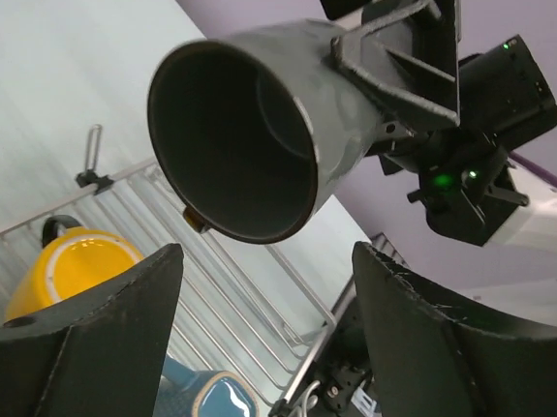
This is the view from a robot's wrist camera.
What's the distance from my viewpoint to the surface at (363, 145)? Use a full sentence.
Along the camera's viewing axis, the surface at (363, 145) is 174 mm out.
How far from the camera would you say the surface at (319, 225) is? Use a full sentence.
The surface at (319, 225) appears at a camera distance of 708 mm.
Can you tell me which is farther away, the surface at (38, 74) or the surface at (442, 277)? Use a full sentence.
Of the surface at (38, 74) and the surface at (442, 277), the one with the larger depth is the surface at (442, 277).
closest to cam between the surface at (200, 171) and the surface at (197, 245)? Use a full sentence.
Comparing the surface at (200, 171) with the surface at (197, 245), the nearer to the camera is the surface at (200, 171).
How long would a straight line from the surface at (442, 277) to the surface at (363, 145) be? Use a full sentence.
The distance of the surface at (442, 277) from the surface at (363, 145) is about 721 mm.
